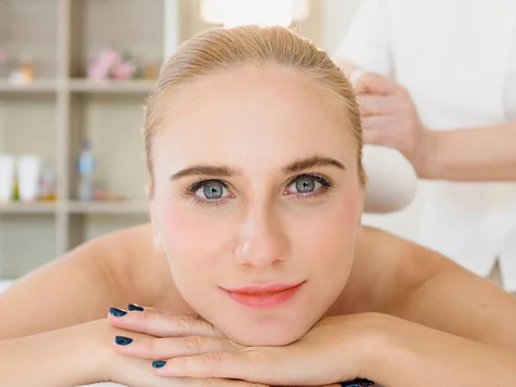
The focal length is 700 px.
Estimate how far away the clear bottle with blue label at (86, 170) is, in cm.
390.2
